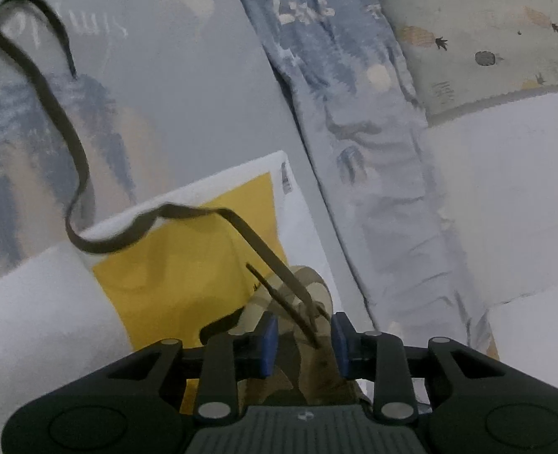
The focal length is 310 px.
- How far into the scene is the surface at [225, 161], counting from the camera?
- Roughly 266 mm
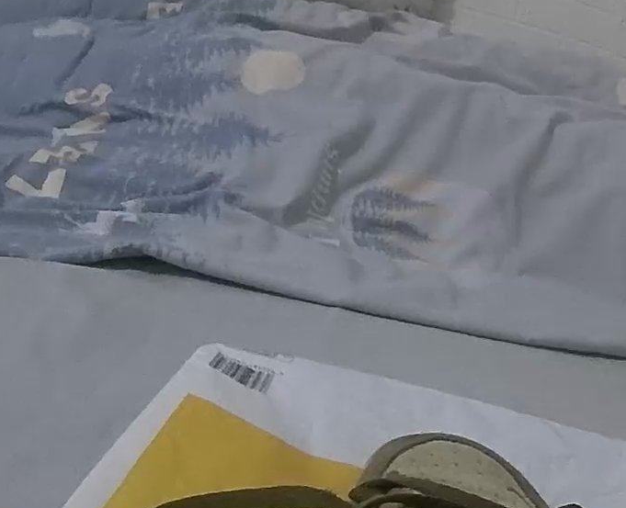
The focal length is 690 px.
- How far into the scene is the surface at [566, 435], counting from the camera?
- Roughly 351 mm
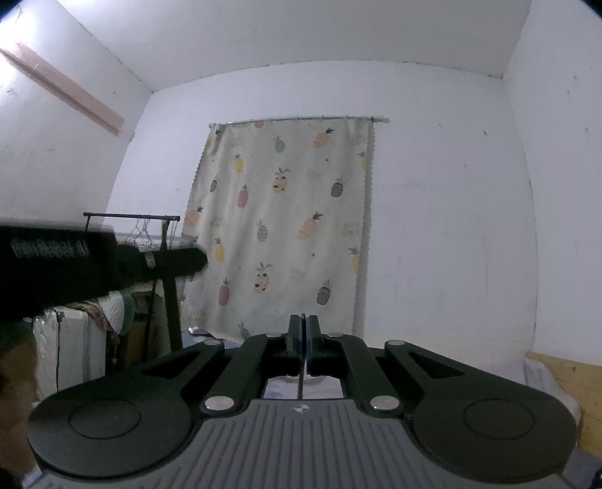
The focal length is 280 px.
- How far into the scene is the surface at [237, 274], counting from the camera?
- Roughly 1572 mm
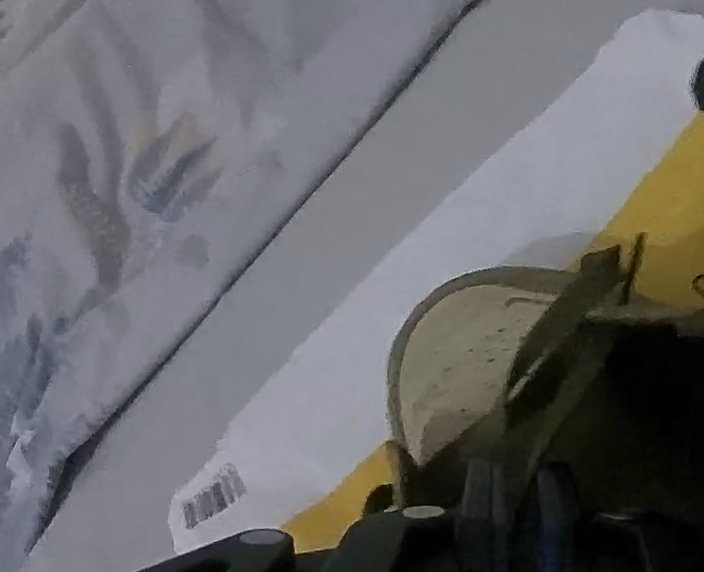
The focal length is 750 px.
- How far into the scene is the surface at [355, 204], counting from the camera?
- Roughly 450 mm
